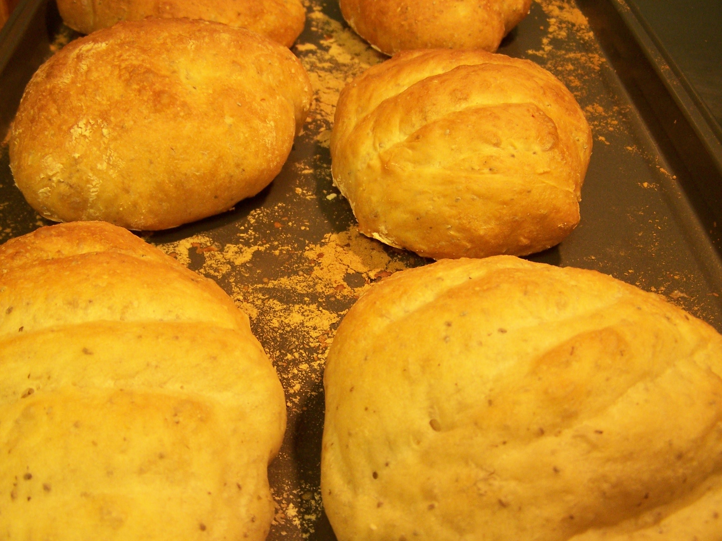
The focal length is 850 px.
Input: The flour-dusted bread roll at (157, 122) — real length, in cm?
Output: 13.5 cm
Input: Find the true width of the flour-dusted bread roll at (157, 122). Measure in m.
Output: 0.092 m
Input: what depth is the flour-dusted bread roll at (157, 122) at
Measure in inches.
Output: 14.5 in
